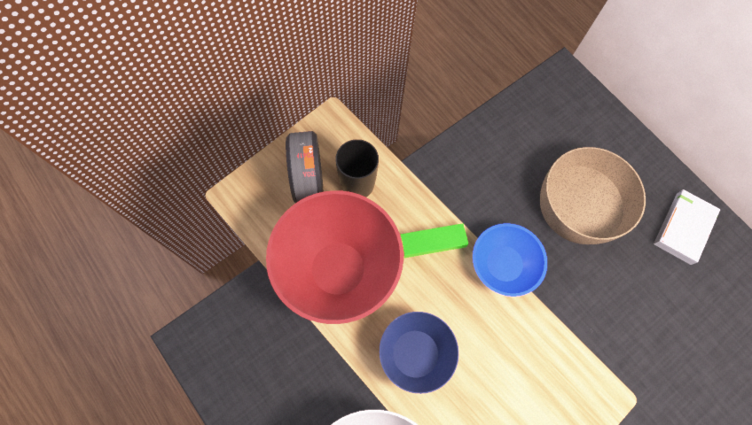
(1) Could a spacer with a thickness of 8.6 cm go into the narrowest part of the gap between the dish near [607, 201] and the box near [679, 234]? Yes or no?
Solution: no
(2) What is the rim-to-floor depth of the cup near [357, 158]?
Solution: 7.1 cm
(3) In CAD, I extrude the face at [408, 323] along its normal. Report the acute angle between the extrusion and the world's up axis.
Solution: 65 degrees
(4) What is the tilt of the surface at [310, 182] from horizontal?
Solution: 48 degrees
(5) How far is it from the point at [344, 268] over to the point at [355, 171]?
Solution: 12.5 cm
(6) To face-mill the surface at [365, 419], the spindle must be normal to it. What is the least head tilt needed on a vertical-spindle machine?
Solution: 67 degrees
